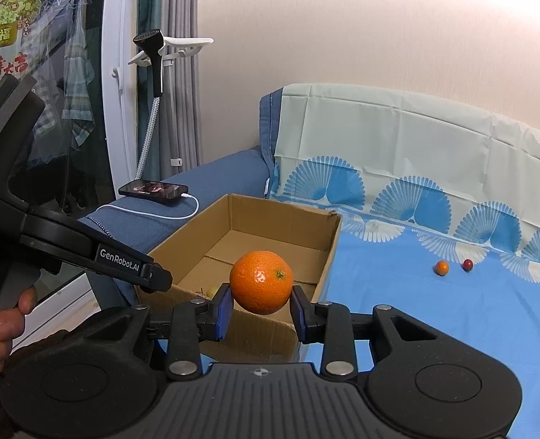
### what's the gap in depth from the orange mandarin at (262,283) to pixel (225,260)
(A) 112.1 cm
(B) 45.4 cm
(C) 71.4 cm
B

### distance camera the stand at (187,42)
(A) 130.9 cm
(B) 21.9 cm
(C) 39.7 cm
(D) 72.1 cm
D

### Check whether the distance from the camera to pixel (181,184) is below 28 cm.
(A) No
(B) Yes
A

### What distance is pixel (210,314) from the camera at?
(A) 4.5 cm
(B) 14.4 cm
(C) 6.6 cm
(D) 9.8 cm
D

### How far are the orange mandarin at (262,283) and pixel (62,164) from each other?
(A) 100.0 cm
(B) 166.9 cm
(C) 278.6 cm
B

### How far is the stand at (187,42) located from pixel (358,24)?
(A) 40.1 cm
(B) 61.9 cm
B

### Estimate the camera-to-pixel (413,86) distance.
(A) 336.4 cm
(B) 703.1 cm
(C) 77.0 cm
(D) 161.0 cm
C

